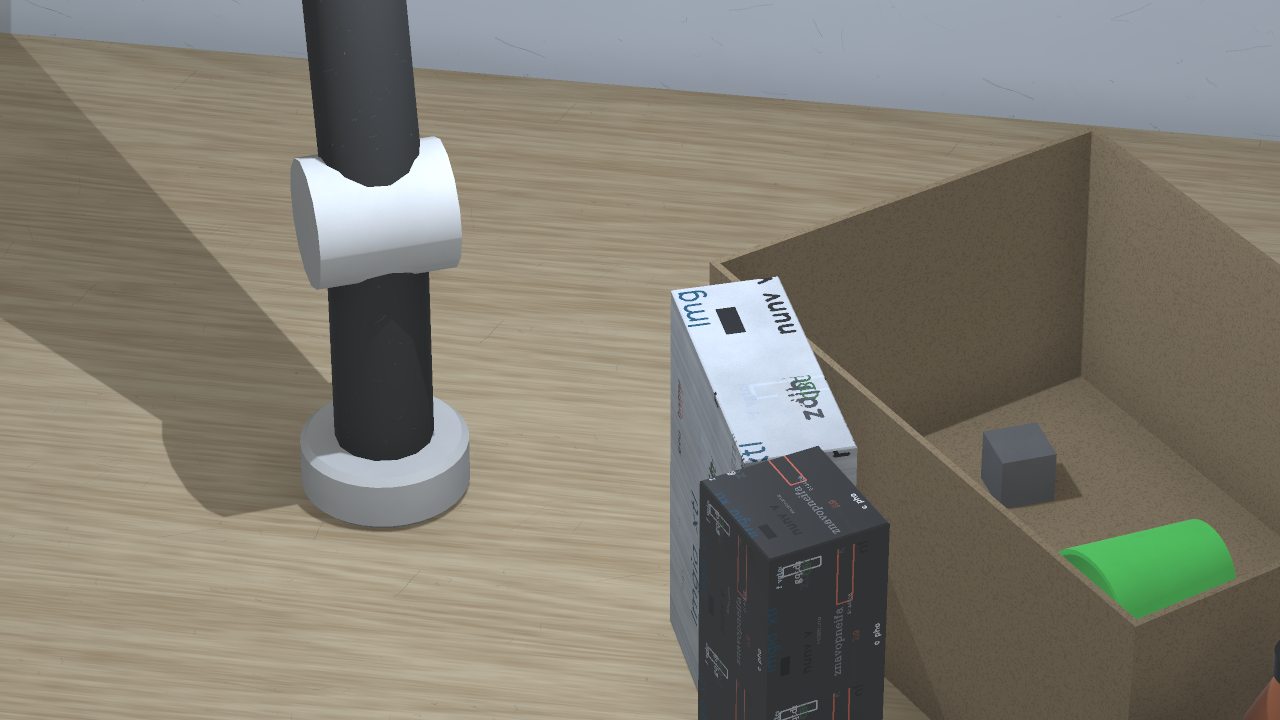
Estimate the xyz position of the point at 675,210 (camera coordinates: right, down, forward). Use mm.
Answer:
(22, -93, 2891)

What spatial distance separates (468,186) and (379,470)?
0.352 meters

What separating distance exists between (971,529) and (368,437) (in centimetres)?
39.5

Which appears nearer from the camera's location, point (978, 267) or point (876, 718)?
point (876, 718)

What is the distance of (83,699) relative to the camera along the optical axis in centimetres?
249.7

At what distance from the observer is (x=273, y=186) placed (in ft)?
9.559

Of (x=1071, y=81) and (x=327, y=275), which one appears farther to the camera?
(x=1071, y=81)

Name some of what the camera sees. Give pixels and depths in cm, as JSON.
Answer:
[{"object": "block", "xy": [1018, 465], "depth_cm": 261.6}]

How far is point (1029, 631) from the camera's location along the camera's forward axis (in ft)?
7.751

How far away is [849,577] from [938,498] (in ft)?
0.534

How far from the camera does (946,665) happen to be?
2.449 metres

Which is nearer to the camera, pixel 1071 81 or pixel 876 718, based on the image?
pixel 876 718

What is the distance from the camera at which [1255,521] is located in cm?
262.1

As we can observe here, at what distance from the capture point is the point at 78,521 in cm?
262.7

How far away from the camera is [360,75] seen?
8.196 ft

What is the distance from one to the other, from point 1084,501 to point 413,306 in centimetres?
39.8

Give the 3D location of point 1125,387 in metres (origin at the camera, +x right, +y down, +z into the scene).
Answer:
(0.281, 0.016, 2.700)

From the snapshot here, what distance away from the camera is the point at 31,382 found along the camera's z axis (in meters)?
2.739
